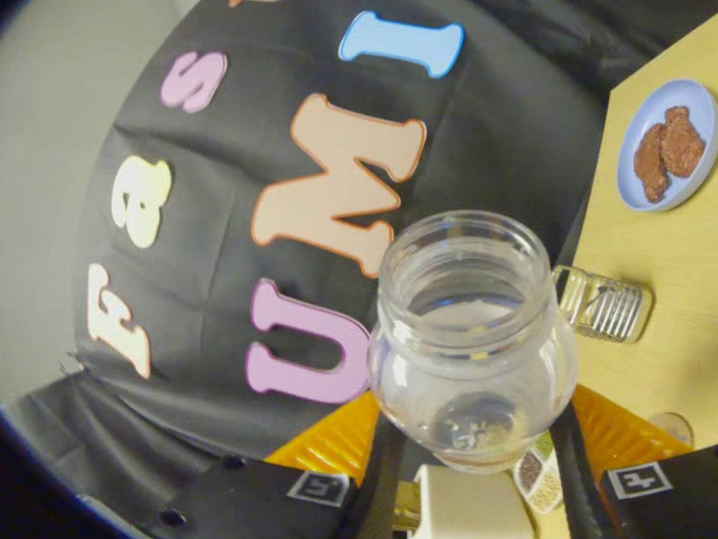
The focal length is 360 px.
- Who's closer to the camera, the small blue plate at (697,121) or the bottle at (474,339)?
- the bottle
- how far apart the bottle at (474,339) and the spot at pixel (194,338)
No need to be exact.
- 85 centimetres
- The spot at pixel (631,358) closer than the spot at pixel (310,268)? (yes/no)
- yes
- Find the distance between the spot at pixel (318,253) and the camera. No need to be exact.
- 72 centimetres
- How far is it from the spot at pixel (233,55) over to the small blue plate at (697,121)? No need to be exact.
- 104 centimetres
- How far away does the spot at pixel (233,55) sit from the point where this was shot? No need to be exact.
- 79 centimetres
